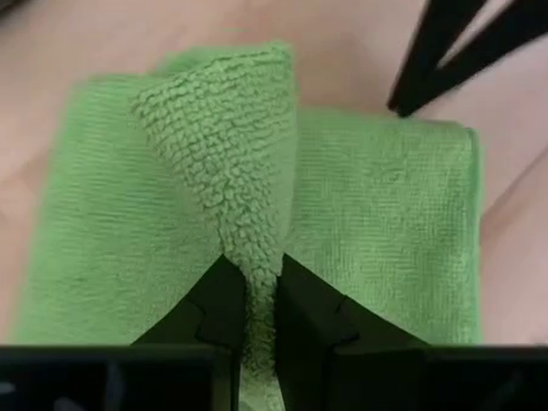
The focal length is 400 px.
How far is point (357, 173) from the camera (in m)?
0.153
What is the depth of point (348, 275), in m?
0.146
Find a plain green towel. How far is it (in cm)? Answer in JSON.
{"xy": [203, 172], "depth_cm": 9.9}
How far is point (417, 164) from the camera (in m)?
0.157
